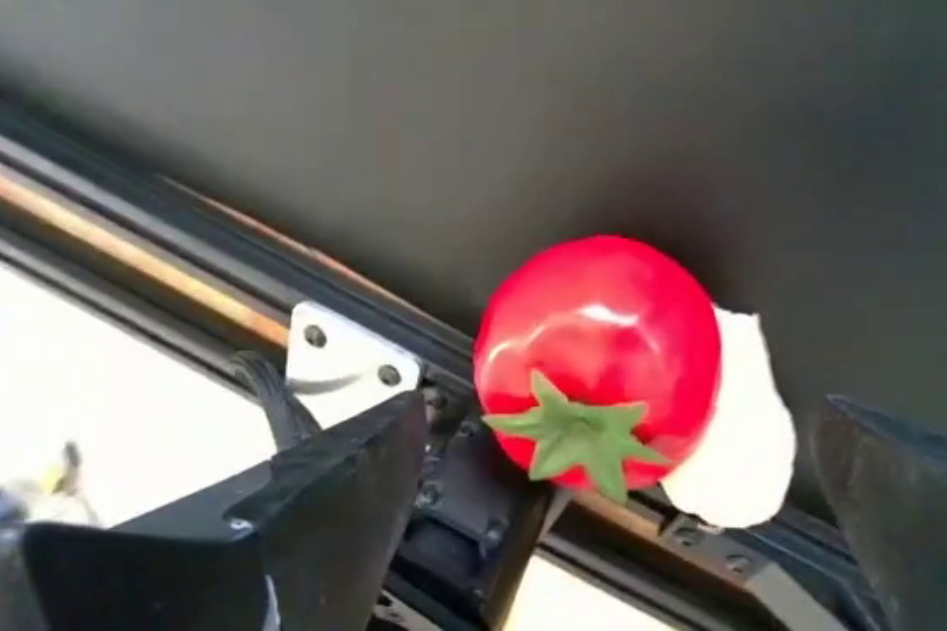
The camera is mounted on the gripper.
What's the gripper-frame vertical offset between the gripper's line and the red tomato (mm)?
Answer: up by 8 mm
